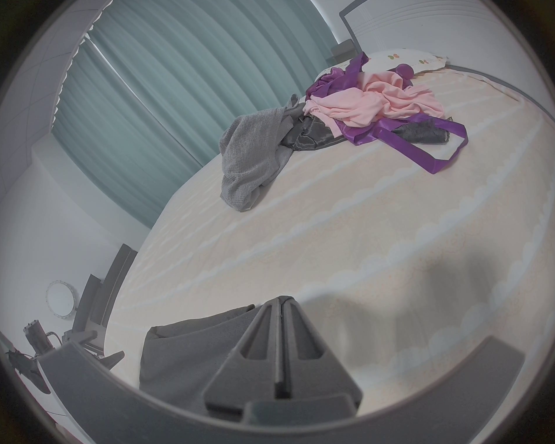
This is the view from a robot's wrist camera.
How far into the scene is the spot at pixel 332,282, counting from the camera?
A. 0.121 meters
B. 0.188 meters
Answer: A
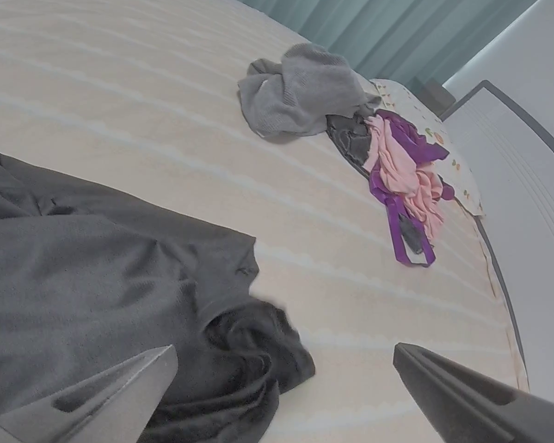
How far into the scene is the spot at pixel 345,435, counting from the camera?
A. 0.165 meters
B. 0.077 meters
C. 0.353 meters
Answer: A
